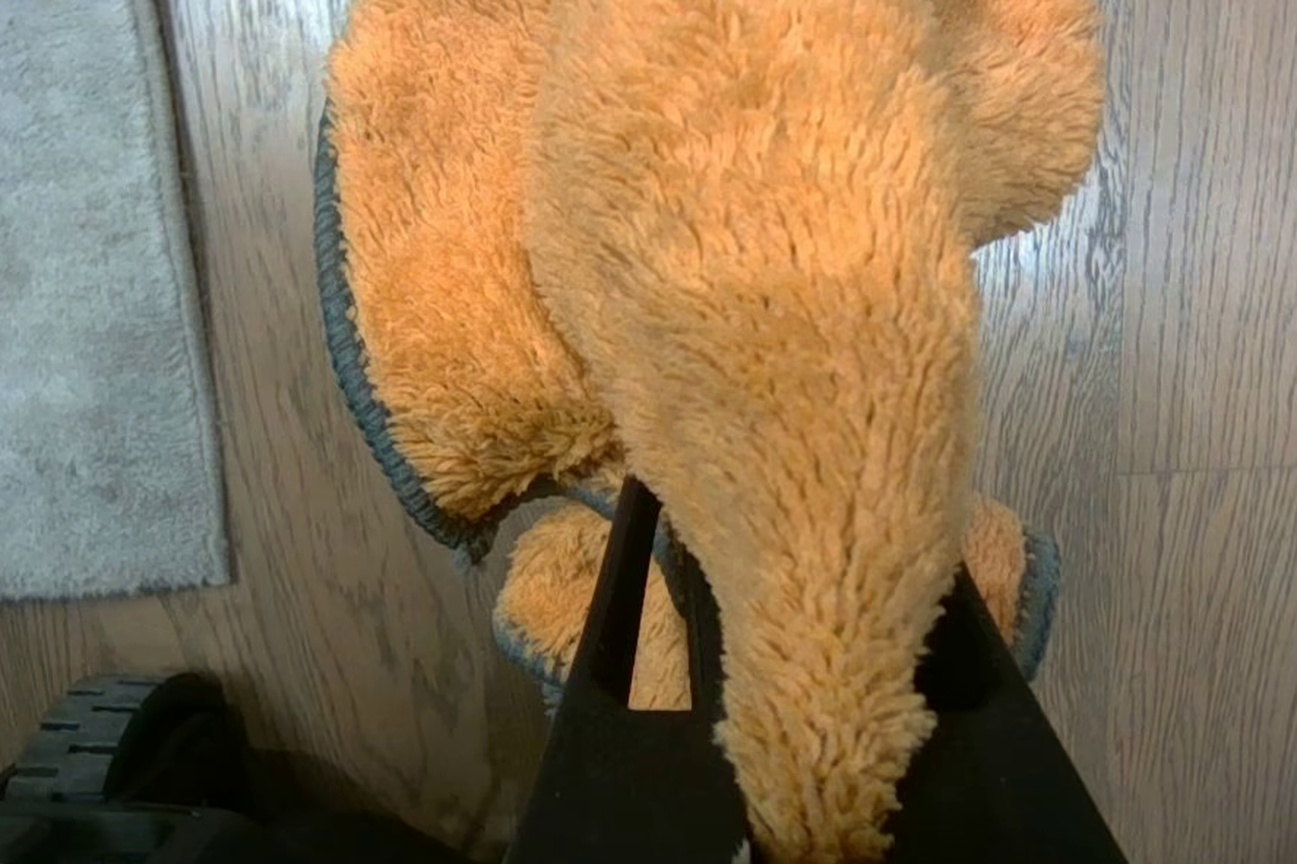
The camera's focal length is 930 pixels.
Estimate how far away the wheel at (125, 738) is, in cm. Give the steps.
Actual size ≈ 11.6 cm
Edge pixels: (34, 738), (239, 738)
Apparent size = 239 - 34 = 205 px
Distance from the camera = focal length * actual size / apparent size = 930 * 11.6 / 205 = 52.6 cm
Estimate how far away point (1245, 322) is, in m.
0.525
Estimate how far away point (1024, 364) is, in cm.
53.1
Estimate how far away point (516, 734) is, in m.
0.583
